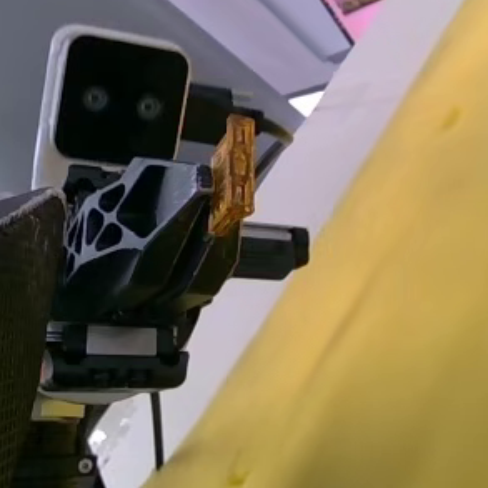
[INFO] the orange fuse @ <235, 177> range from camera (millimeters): 121
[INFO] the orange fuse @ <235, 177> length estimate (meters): 0.02
